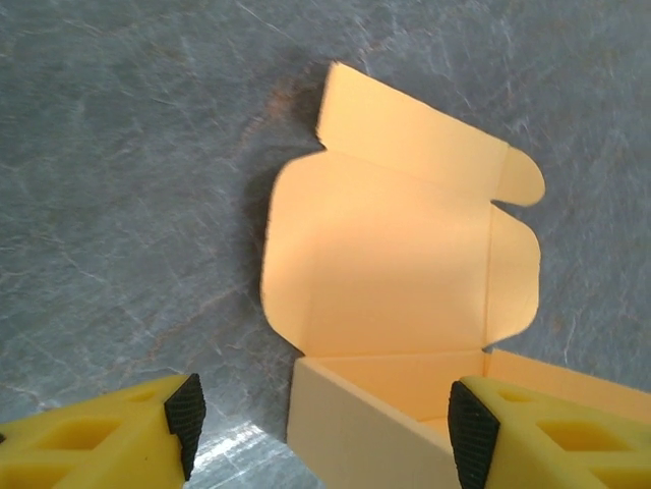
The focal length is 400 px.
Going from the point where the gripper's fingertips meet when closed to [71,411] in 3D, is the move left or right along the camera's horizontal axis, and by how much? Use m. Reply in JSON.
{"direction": "left", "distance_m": 0.046}

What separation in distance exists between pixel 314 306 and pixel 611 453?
0.14 m

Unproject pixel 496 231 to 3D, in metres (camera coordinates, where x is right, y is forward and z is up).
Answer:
(0.122, 0.276, 0.009)

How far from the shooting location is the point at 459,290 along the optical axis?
0.25 meters

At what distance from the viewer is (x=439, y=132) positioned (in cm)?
24.0

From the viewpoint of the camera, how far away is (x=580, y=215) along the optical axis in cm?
35.4

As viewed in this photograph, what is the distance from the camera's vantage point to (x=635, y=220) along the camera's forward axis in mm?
427

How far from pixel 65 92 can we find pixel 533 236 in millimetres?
302

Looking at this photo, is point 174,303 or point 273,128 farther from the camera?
point 273,128

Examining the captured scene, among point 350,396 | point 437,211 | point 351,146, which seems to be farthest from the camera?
point 437,211

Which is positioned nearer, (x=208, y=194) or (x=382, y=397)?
(x=208, y=194)

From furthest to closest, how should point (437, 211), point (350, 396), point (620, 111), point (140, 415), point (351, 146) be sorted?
point (620, 111) → point (437, 211) → point (351, 146) → point (350, 396) → point (140, 415)

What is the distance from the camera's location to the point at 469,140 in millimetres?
256

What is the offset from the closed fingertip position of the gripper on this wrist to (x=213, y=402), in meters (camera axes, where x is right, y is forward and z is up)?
(-0.046, 0.071, -0.030)

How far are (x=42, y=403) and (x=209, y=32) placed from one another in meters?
0.15

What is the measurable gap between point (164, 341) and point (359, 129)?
138 millimetres

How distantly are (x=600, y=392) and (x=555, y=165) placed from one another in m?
0.20

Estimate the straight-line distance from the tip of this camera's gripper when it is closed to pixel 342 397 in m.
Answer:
0.06

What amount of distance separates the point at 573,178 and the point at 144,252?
1.161 ft

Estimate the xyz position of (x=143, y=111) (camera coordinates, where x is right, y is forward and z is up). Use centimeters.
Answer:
(-6.7, 15.1, 5.1)

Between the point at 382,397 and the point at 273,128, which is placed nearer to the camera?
the point at 273,128

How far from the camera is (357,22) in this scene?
0.21m

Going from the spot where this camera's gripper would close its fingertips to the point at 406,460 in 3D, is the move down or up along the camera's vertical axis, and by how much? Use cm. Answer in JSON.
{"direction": "down", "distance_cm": 3.2}

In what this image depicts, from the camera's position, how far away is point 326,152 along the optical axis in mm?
198

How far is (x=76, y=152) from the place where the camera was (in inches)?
5.47

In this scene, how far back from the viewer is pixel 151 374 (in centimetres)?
15.1

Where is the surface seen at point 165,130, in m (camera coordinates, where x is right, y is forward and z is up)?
(-0.061, 0.156, 0.045)
